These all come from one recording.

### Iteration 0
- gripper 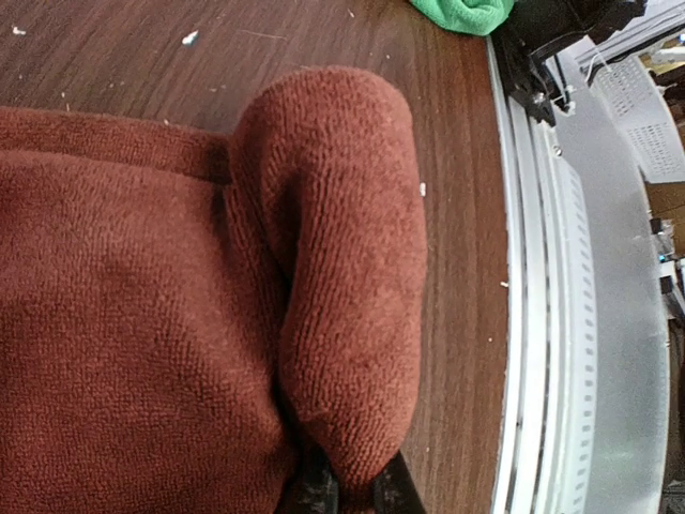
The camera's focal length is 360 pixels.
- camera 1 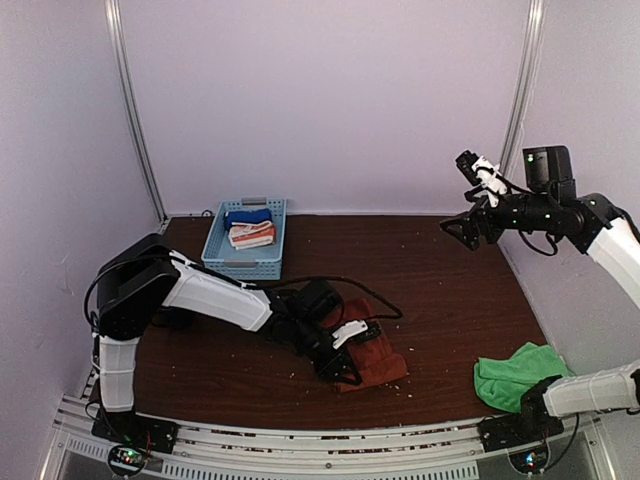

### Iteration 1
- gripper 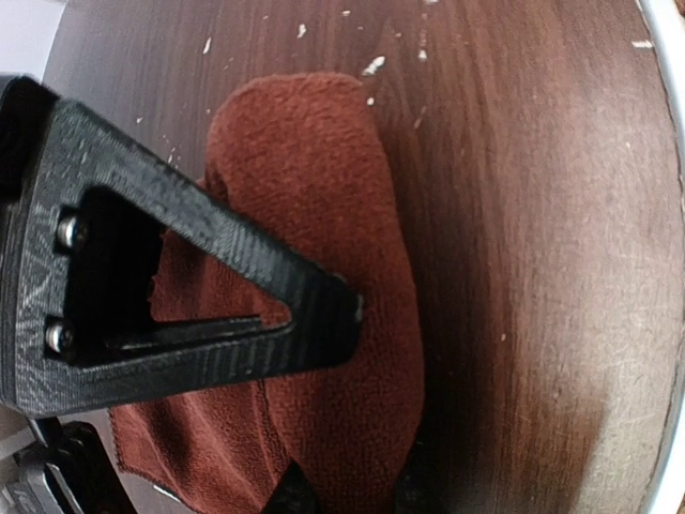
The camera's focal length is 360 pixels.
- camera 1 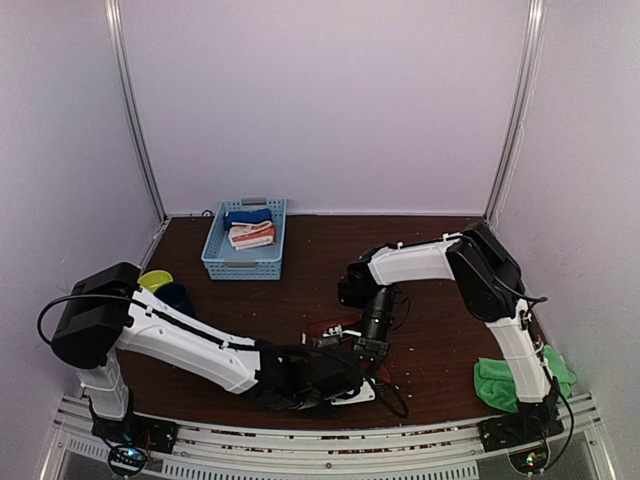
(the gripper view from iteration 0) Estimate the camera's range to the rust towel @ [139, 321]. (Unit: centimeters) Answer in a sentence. Relative to the camera, the rust towel @ [139, 321] sits at a depth of 6.8 centimetres.
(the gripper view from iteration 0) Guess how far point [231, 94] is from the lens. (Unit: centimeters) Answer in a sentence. Point [231, 94] sits 11.4 centimetres from the camera.
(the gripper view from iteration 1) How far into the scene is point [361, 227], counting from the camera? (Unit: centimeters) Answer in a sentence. Point [361, 227] sits 7.7 centimetres from the camera.
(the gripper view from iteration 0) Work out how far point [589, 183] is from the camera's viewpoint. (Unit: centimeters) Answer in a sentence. The picture puts point [589, 183] at a depth of 30.1 centimetres.
